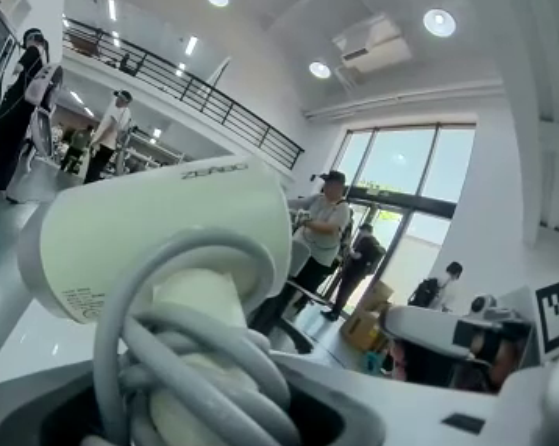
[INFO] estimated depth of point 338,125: 262.9 inches.
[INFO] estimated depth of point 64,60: 129.6 inches.
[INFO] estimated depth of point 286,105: 268.0 inches.
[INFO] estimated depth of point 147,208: 4.0 inches.
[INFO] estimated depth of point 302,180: 270.3 inches.
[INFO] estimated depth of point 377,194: 207.9 inches.
